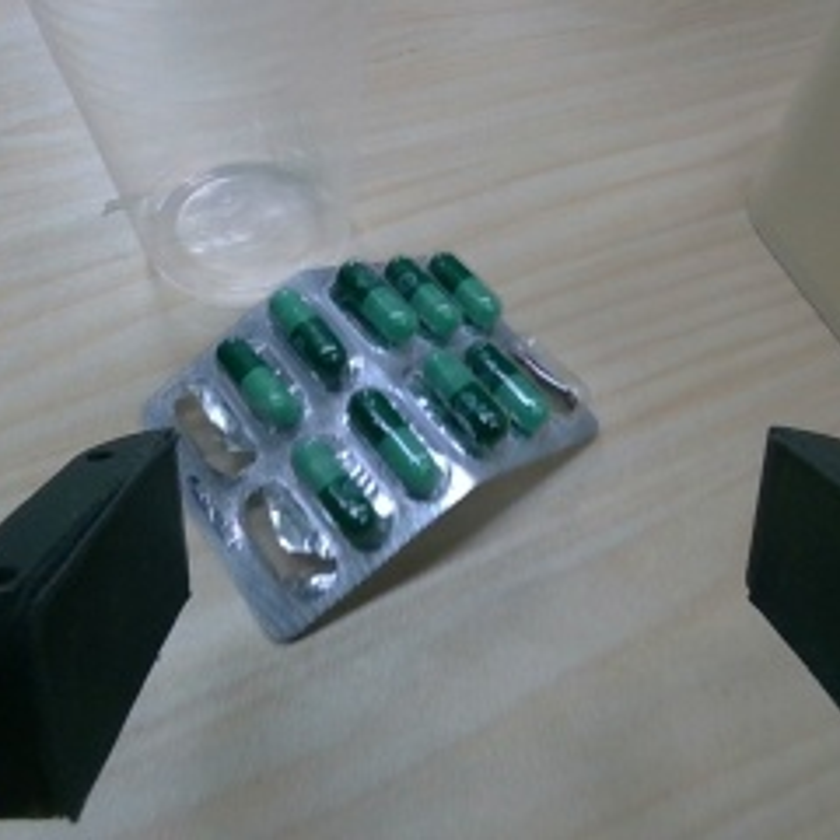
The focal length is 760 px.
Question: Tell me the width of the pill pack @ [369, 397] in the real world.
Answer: Looks like 7.5 cm.

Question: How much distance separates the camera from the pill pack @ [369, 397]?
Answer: Its depth is about 13.9 cm.

